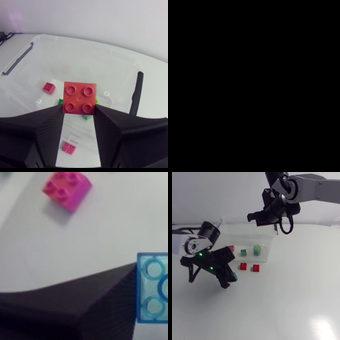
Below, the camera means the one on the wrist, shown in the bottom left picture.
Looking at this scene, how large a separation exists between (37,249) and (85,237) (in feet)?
0.162

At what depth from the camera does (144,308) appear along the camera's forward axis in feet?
0.318

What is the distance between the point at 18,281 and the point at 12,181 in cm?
10.6

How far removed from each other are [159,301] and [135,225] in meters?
0.105

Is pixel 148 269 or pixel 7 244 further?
pixel 7 244

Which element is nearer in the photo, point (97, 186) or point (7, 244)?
point (97, 186)

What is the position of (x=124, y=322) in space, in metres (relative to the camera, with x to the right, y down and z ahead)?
(0.013, 0.024, 0.082)

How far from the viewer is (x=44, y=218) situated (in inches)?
8.76

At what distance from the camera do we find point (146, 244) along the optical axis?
18.3 centimetres

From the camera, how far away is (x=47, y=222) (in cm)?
22.1

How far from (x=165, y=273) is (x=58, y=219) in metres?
0.142

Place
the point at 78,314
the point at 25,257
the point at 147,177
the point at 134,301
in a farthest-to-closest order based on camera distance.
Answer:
1. the point at 25,257
2. the point at 147,177
3. the point at 134,301
4. the point at 78,314

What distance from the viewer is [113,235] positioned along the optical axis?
195mm

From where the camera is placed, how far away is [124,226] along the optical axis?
0.630 ft

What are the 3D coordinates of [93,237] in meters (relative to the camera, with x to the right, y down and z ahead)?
(0.008, -0.016, 0.201)

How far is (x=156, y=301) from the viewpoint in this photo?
0.095 m

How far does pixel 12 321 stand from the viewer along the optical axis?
0.055m

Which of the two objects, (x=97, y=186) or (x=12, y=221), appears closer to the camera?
(x=97, y=186)

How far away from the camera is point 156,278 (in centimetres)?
9.5

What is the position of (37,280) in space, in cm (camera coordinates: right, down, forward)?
(-4.4, 2.3, 21.4)

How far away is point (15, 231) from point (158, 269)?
17.3 cm

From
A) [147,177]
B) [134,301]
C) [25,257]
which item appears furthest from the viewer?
[25,257]

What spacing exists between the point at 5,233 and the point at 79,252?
8.8cm
